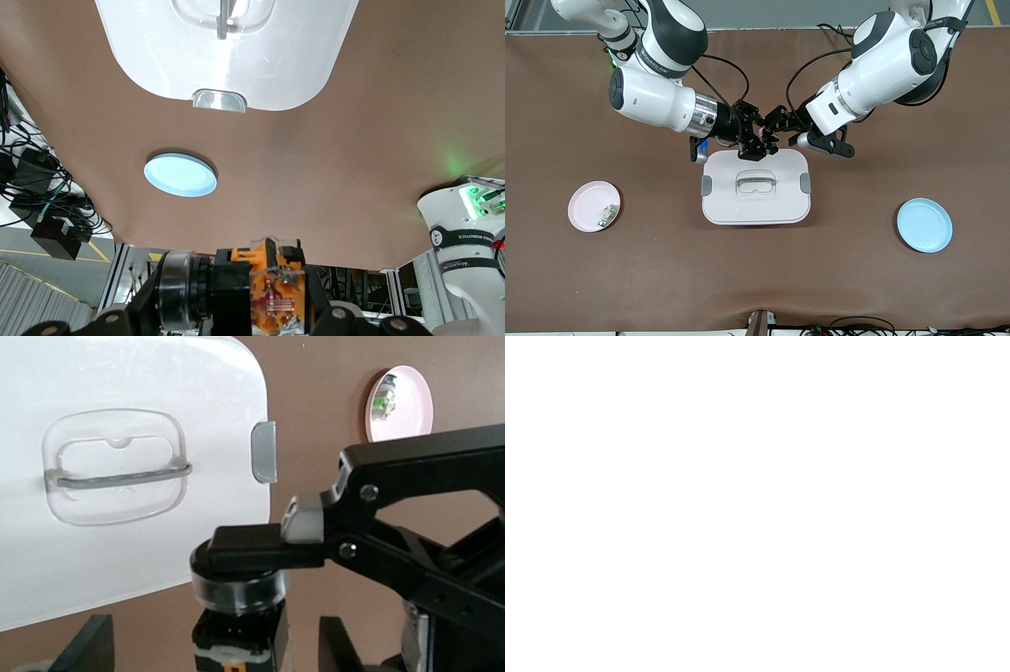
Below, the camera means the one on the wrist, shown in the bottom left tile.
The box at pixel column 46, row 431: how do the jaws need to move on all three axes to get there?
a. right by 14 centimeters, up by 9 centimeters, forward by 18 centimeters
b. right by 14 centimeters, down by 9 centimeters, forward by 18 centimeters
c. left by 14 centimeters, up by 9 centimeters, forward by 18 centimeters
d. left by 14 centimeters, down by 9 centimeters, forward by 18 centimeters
c

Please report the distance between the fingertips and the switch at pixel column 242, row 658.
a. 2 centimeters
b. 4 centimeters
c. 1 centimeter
a

